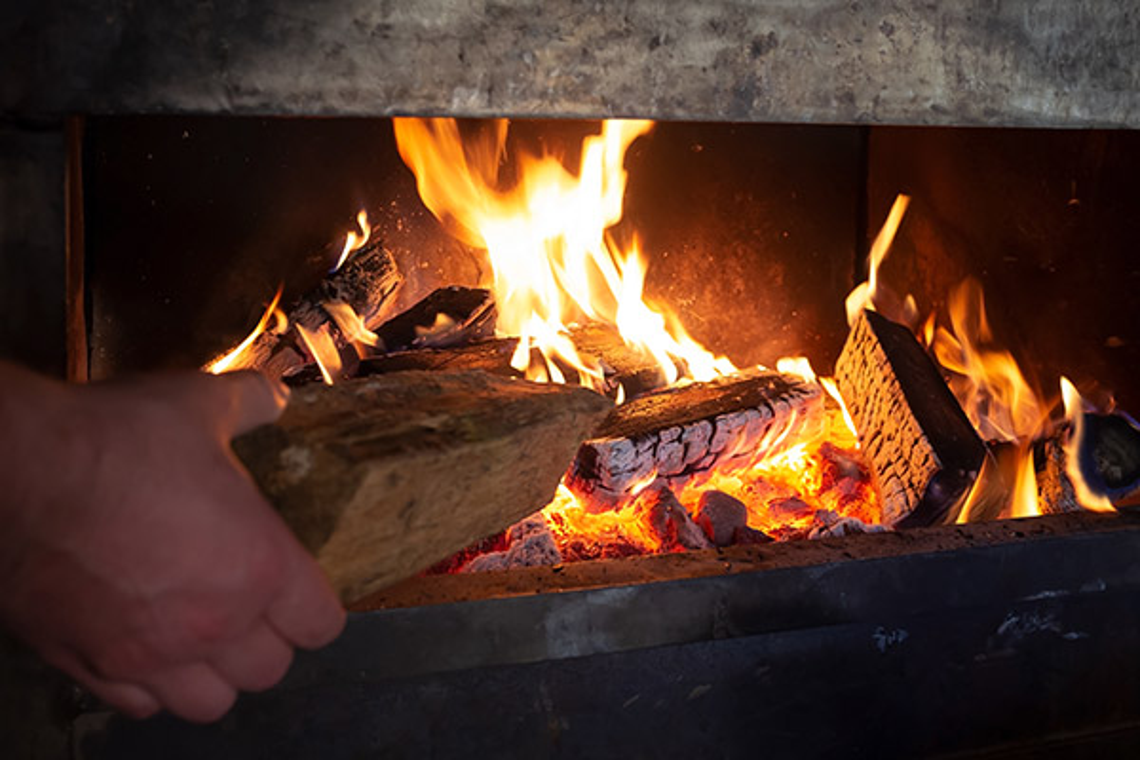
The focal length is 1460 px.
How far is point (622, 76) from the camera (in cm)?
96.5
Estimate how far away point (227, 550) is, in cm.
68.9
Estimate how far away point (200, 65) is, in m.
0.891
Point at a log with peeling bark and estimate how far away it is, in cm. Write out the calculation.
Position in the image: (413, 464)
Edge pixels: (268, 498), (610, 407)
Span in the image = sqrt((610 - 268)^2 + (498 - 407)^2) = 354 px
True span ≈ 20.0 cm
Depth = focal length * true span / span in the image = 1460 * 20.0 / 354 = 82.5 cm
